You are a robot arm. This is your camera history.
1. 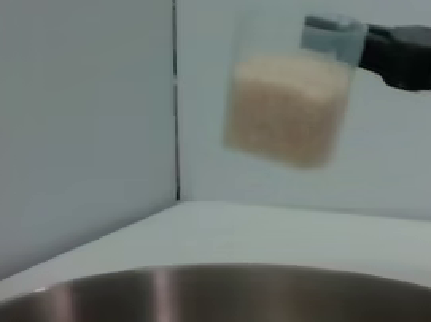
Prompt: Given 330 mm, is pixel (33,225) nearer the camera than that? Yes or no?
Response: no

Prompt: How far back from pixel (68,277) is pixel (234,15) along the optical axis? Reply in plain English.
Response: Estimated 197 mm.

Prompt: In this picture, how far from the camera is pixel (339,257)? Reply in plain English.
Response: Depth: 777 mm.

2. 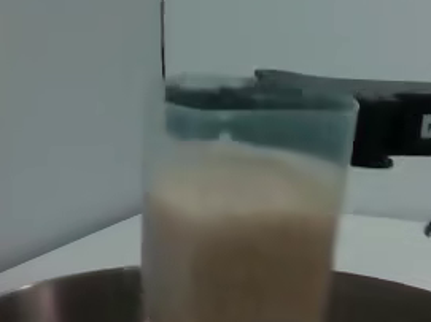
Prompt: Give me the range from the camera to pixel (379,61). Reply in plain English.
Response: 879 mm from the camera.

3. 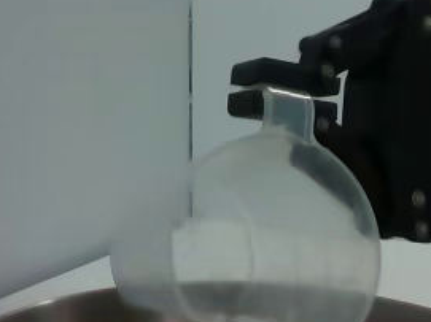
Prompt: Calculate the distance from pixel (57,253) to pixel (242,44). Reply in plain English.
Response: Roughly 287 mm in a straight line.

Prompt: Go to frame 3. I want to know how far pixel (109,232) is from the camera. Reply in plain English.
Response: 855 mm.

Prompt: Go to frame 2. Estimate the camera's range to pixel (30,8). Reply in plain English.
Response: Pixel (30,8) sits about 765 mm away.

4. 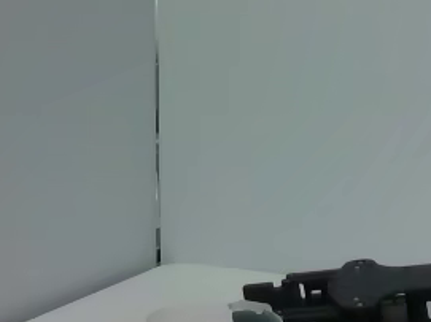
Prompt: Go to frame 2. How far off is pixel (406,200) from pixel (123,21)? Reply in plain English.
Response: It comes to 305 mm.

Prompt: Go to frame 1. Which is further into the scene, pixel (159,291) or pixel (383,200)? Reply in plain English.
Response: Pixel (383,200), by depth.

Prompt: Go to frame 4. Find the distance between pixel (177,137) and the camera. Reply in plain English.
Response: Estimated at 970 mm.

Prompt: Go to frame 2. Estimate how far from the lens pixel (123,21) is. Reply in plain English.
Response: Approximately 893 mm.

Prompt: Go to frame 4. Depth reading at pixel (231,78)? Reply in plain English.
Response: I'd say 938 mm.

